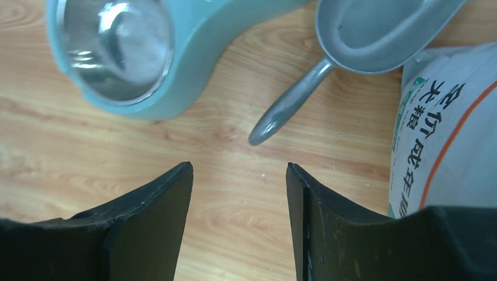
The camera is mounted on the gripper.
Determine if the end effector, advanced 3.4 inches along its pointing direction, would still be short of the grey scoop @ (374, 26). Yep.
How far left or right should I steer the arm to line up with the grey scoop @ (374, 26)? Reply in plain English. Compared with the fingertips, the grey scoop @ (374, 26) sits off to the side by 4.4 inches right.
